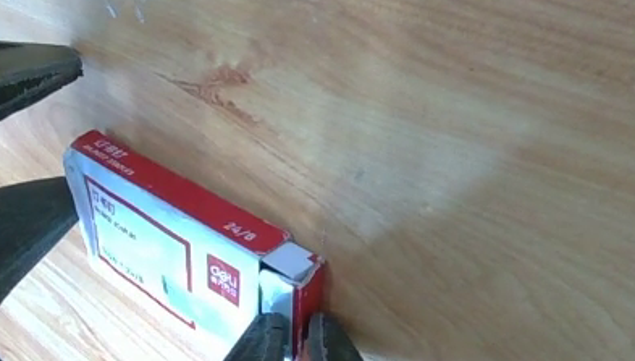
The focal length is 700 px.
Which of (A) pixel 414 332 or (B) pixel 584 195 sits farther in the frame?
(A) pixel 414 332

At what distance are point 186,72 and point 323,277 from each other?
52 millimetres

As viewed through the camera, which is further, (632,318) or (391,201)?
(391,201)

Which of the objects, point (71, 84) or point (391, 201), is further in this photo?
point (71, 84)

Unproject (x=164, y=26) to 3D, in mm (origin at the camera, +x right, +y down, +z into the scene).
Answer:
(-32, -32, 149)

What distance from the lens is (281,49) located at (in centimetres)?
12.8

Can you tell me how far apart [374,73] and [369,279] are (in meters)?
0.04

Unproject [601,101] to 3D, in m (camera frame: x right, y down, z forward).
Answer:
(0.037, -0.010, 0.093)

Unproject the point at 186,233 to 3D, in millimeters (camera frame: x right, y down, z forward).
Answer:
(-29, 12, 154)

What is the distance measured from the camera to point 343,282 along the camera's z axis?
0.14 metres

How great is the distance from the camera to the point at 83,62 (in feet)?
0.58

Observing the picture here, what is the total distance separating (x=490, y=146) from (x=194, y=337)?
117mm

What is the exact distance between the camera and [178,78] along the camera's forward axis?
0.15 metres

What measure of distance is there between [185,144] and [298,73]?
0.144 ft

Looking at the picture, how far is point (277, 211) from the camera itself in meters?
0.15

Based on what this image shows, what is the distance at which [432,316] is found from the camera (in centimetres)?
12.7

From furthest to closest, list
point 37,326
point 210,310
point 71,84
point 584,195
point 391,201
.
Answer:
1. point 37,326
2. point 71,84
3. point 210,310
4. point 391,201
5. point 584,195

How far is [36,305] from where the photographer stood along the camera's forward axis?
271 mm

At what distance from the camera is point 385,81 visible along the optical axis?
115 mm

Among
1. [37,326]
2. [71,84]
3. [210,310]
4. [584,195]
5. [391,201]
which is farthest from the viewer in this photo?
[37,326]

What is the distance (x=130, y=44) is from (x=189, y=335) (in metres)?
0.08

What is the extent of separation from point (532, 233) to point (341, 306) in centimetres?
5.0

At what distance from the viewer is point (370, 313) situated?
13.9cm
